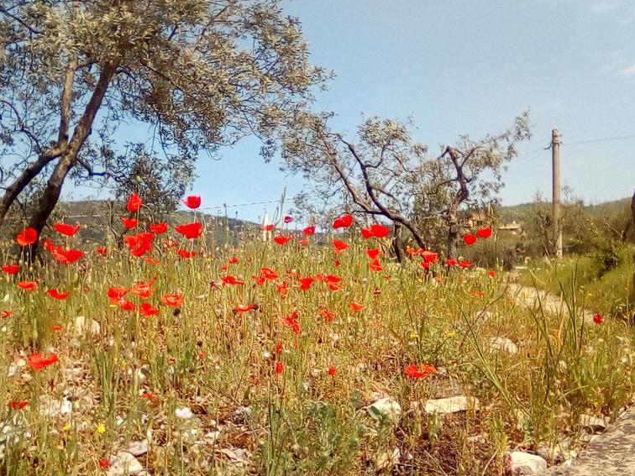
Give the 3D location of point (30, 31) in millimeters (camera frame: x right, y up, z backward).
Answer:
(-4627, 3327, -9421)

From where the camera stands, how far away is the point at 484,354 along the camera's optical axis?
3165 millimetres

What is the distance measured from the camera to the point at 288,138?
11.7m

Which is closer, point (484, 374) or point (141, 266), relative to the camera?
point (484, 374)

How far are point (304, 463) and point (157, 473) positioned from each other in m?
0.62

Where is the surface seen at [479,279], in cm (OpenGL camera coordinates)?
(131, -34, -484)

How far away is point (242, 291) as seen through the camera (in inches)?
162

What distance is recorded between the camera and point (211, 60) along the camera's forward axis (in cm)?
1060

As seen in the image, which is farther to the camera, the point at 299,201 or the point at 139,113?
the point at 299,201

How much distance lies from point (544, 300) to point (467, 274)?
4.76 ft

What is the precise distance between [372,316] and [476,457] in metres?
1.45

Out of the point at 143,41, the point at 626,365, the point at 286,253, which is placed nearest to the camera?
the point at 626,365

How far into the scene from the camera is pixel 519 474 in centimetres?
243

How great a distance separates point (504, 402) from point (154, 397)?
1.64m

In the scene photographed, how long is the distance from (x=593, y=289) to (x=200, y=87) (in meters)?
7.46

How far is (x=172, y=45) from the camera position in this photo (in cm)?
1004

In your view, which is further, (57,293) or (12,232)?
(12,232)

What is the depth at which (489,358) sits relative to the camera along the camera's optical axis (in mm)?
3170

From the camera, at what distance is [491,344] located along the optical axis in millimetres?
3448

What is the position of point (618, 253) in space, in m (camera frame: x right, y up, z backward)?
(4.35, -0.22, -8.64)

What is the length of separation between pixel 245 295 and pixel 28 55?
8247 millimetres

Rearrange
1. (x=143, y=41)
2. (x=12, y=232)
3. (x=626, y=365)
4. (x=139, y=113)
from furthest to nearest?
(x=12, y=232)
(x=139, y=113)
(x=143, y=41)
(x=626, y=365)

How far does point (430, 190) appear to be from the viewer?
1552 cm
